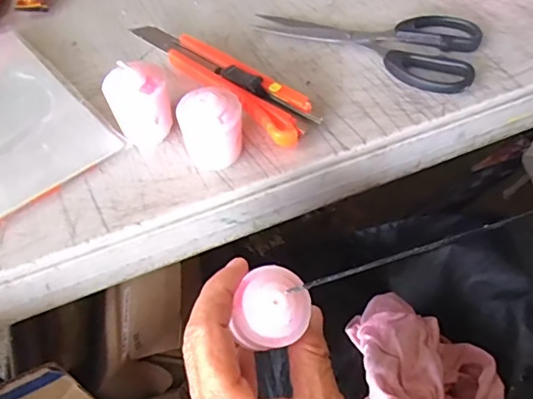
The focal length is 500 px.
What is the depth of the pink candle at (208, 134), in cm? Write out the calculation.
Opposite edges: (208, 87), (208, 171)
Actual size across the view ~ 5.3 cm
Size in pixels = 171 - 87 = 84 px
Depth = focal length * actual size / size in pixels = 500 * 5.3 / 84 = 31.5 cm
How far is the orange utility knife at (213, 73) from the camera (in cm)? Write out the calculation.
Opposite edges: (144, 26), (297, 140)
Actual size across the view ~ 13.8 cm
Size in pixels = sqrt((297 - 144)**2 + (140 - 26)**2) = 191 px
Depth = focal length * actual size / size in pixels = 500 * 13.8 / 191 = 36.1 cm
